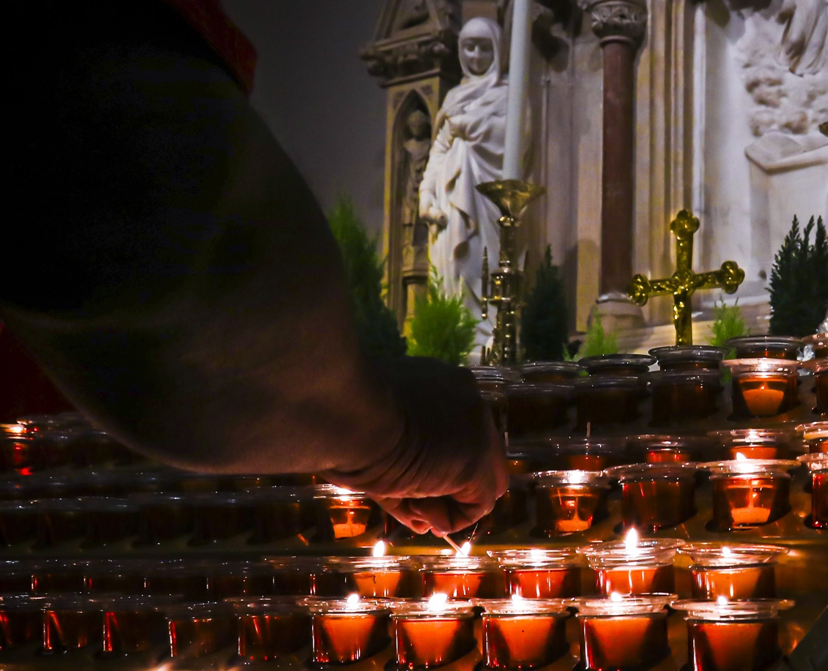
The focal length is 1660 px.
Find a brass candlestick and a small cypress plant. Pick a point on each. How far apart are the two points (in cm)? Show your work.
Brass candlestick: pixel (507, 268), depth ~ 370.9 cm
Small cypress plant: pixel (364, 282), depth ~ 433.0 cm
Offset across the image ~ 33.8 cm
Depth offset = 433.0 - 370.9 = 62.1 cm
Straight-line distance = sqrt(offset across the image**2 + depth offset**2) = sqrt(33.8**2 + 62.1**2) = 70.7 cm
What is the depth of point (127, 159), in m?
1.682
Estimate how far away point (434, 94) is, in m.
5.729
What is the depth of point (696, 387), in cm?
273.4
